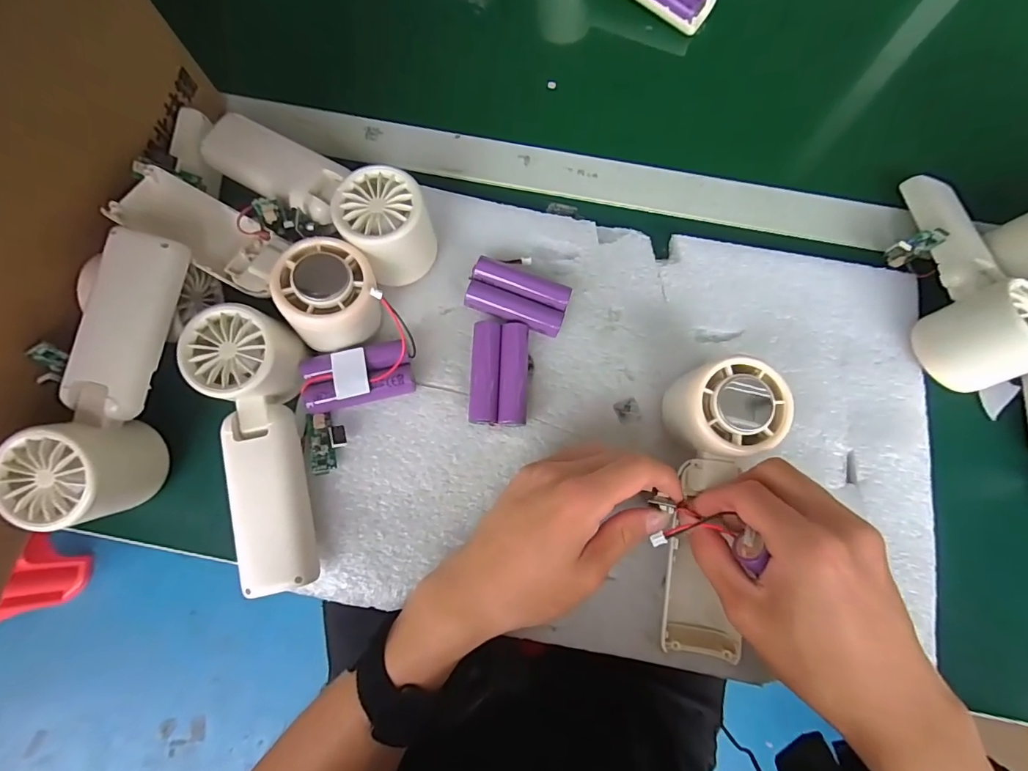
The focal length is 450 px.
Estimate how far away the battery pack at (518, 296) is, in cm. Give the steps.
Opposite edges: (470, 279), (564, 313)
True size: about 6.7 cm
Size in pixels = sqrt((564 - 470)^2 + (313 - 279)^2) = 100 px
Depth = focal length * true size / size in pixels = 450 * 6.7 / 100 = 30.1 cm
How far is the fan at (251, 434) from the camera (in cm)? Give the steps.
Opposite edges: (226, 303), (307, 585)
True size: about 17.6 cm
Size in pixels = sqrt((307 - 226)^2 + (585 - 303)^2) = 293 px
Depth = focal length * true size / size in pixels = 450 * 17.6 / 293 = 27.0 cm
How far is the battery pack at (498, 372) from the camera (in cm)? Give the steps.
Opposite edges: (505, 322), (499, 424)
True size: about 6.7 cm
Size in pixels = sqrt((505 - 499)^2 + (424 - 322)^2) = 102 px
Depth = focal length * true size / size in pixels = 450 * 6.7 / 102 = 29.6 cm
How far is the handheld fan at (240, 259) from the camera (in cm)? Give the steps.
Opposite edges: (132, 188), (369, 338)
True size: about 17.4 cm
Size in pixels = sqrt((369 - 132)^2 + (338 - 188)^2) = 280 px
Depth = focal length * true size / size in pixels = 450 * 17.4 / 280 = 28.0 cm
